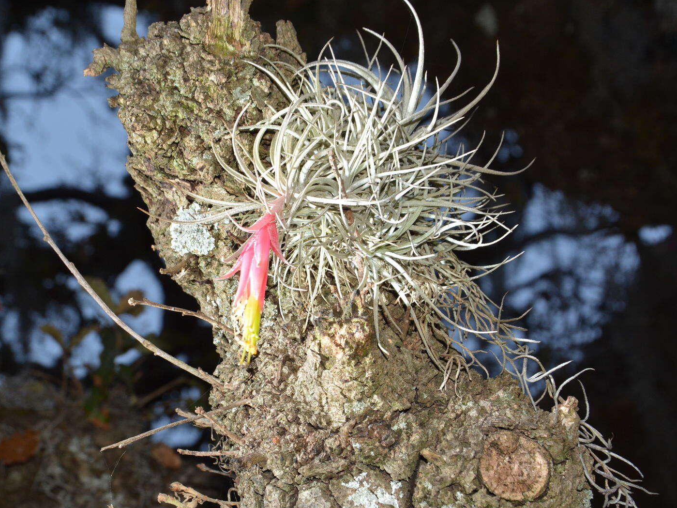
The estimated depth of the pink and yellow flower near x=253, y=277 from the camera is 29.0 cm.
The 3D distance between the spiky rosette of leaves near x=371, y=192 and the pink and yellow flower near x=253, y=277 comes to 6.3 cm.
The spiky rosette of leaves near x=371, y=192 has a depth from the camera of 31.0 cm.
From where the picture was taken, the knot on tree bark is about 28.6 cm away.
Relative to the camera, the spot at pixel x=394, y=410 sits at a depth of 31.1 cm.
